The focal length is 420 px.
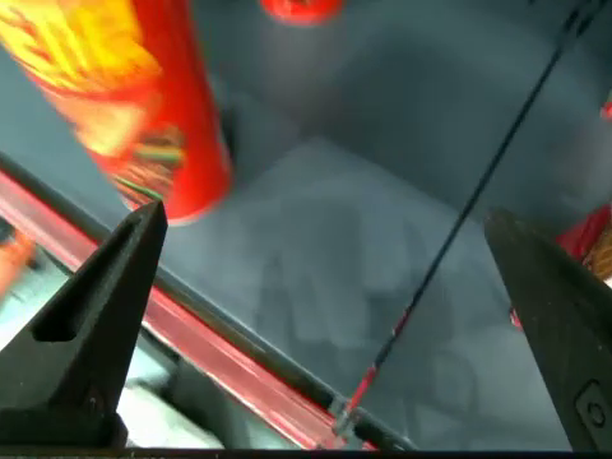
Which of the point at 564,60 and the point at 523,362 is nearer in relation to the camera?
the point at 523,362

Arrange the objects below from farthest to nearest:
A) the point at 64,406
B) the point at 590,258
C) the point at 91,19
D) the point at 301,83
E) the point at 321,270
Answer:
the point at 301,83, the point at 321,270, the point at 590,258, the point at 91,19, the point at 64,406

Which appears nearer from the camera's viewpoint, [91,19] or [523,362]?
[91,19]

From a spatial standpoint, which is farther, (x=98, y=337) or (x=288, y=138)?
(x=288, y=138)

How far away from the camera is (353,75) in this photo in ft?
0.958

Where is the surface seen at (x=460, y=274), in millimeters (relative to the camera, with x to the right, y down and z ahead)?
(85, 25, 231)

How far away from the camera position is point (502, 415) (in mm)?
200

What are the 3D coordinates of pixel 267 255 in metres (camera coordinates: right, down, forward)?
(-0.021, 0.014, 0.234)

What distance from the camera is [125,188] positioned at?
0.199m

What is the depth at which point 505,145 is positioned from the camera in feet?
0.879

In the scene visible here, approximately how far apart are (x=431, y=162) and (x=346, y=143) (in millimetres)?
55

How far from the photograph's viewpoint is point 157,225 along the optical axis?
0.113 meters

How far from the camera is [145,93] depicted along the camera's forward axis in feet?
0.479

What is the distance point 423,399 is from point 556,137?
189 millimetres

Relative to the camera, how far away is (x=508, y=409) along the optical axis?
20.1 cm

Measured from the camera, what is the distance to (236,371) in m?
0.224

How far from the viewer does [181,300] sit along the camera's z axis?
22.5 centimetres

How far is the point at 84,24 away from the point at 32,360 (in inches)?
3.67

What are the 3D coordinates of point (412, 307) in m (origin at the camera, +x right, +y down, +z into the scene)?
(0.057, 0.041, 0.223)

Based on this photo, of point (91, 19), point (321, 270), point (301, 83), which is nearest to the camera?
point (91, 19)

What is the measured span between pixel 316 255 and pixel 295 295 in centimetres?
2.6

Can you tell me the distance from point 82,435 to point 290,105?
0.248 metres

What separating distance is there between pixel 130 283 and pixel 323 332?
136 millimetres
